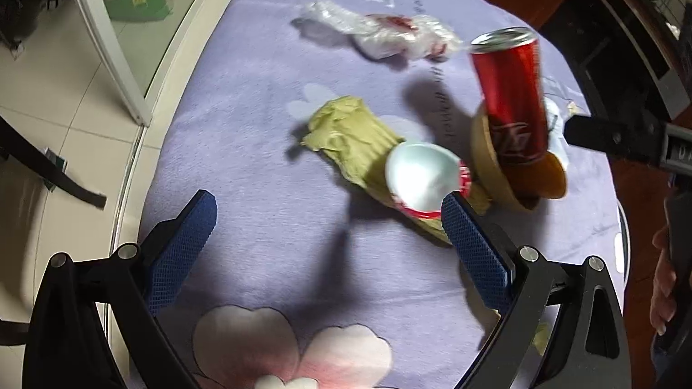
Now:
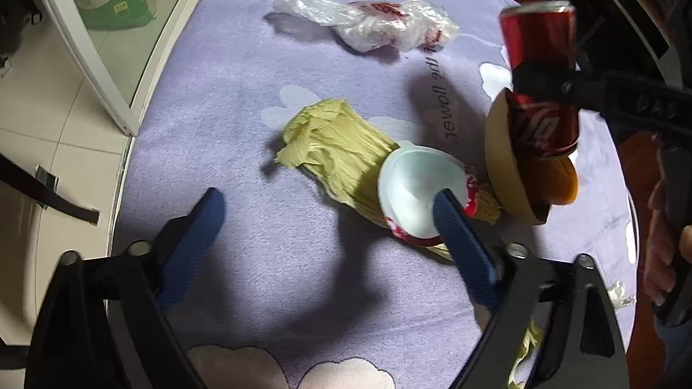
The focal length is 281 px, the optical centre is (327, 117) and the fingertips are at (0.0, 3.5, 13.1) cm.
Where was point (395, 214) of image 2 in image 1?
[399, 197]
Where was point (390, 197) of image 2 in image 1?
[395, 183]
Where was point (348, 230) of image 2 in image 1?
[358, 208]
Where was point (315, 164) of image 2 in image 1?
[334, 150]
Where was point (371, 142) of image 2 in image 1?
[380, 136]
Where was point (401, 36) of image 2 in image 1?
[411, 47]
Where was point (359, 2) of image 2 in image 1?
[375, 15]
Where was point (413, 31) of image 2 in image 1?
[422, 43]
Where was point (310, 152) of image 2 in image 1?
[331, 139]
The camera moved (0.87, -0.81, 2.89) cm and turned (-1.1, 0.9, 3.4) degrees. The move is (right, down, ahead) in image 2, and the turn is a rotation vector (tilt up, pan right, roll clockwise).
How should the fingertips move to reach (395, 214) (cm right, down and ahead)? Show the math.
Match in image 1: (399, 197)
Lens distortion: too large to triangulate
Estimated depth ≈ 12.0 cm
Right of the camera ≈ 3.1 cm
Down from the camera ≈ 4.4 cm
Offset = (right, down, depth) - fingertips = (3.1, 4.4, 12.0) - (0.0, 3.5, 13.1) = (3.1, 0.9, -1.1) cm
Would closing now pinch that exact spot? maybe
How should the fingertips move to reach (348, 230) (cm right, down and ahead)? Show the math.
Match in image 1: (358, 208)
Lens distortion: too large to triangulate
Estimated depth ≈ 14.8 cm
Right of the camera ≈ 1.2 cm
Down from the camera ≈ 6.3 cm
Offset = (right, down, depth) - fingertips = (1.2, 6.3, 14.8) - (0.0, 3.5, 13.1) = (1.2, 2.8, 1.7) cm
Would closing now pinch that exact spot? no
